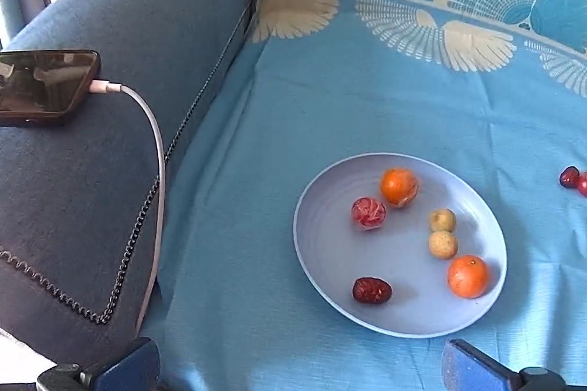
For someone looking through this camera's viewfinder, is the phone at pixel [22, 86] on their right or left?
Left

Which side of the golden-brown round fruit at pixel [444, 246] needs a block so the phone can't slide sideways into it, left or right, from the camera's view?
Left

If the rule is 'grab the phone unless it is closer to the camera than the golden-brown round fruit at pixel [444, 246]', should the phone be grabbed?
No

